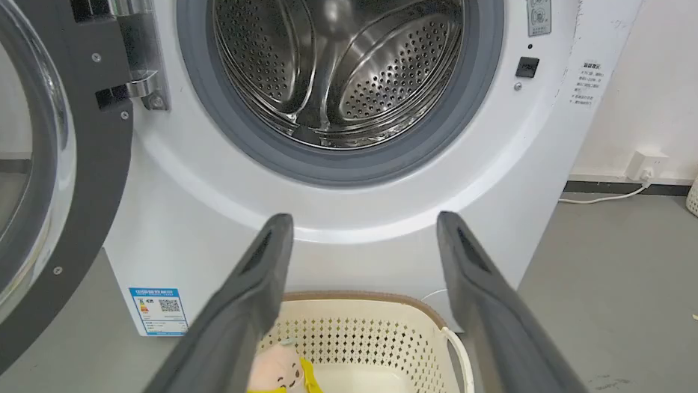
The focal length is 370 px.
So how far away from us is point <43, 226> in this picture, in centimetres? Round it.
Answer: ~26 centimetres.
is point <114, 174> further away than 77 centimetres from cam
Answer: No.
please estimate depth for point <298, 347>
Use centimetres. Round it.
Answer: ~57 centimetres.
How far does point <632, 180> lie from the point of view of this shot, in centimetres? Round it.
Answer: ~107 centimetres.
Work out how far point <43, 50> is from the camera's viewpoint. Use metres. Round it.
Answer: ~0.22 metres.
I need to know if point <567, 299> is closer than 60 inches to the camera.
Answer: Yes.
